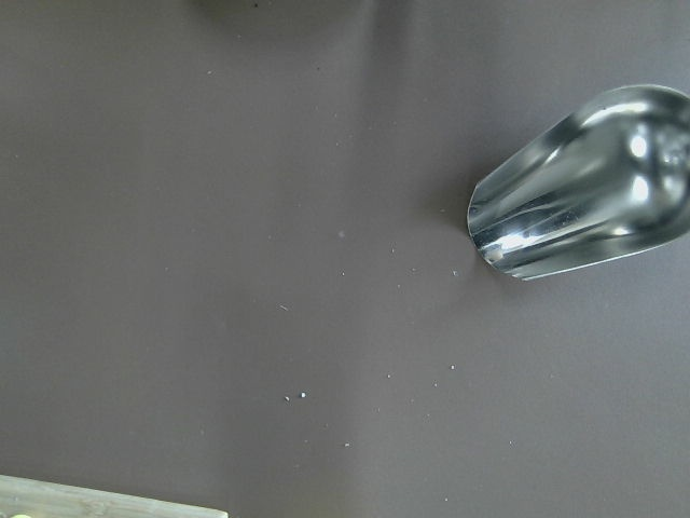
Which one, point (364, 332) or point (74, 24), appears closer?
point (364, 332)

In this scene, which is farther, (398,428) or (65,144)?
(65,144)

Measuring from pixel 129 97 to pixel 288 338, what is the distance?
0.675 ft

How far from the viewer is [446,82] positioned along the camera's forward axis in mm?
343

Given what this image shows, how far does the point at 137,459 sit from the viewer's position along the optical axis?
0.344 m

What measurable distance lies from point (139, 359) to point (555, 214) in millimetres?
296

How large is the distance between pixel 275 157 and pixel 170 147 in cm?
7.5

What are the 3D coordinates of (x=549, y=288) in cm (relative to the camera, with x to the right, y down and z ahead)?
(13.5, 2.1, 33.2)

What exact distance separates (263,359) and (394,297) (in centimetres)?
9.9

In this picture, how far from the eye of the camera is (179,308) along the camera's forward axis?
347 millimetres

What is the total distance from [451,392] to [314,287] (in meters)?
0.115

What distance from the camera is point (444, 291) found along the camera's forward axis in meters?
0.336

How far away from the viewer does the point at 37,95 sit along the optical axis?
361mm

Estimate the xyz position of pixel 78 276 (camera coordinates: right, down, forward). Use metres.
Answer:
(-0.190, 0.014, 0.353)

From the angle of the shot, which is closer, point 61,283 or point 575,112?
point 575,112

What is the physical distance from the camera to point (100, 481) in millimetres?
345

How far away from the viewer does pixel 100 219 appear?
35.4 cm

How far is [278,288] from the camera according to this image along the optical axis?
1.126 ft

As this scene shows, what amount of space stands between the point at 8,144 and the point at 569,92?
39.9 cm

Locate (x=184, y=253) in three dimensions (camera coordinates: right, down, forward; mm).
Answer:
(-113, -3, 349)

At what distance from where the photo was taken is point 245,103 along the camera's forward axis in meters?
0.351
